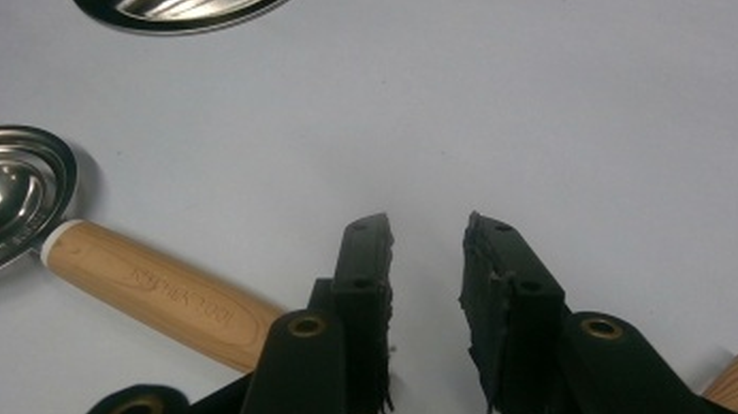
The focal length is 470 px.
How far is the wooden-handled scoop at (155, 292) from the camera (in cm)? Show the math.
Real span: about 2.3 cm
Opposite edges: (142, 321), (174, 256)
Apparent span = sqrt((174 - 142)^2 + (321 - 256)^2) = 72 px
Depth = focal length * real span / apparent span = 470 * 2.3 / 72 = 15.0 cm
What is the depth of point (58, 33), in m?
0.241
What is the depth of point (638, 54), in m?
0.221
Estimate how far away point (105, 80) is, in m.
0.223
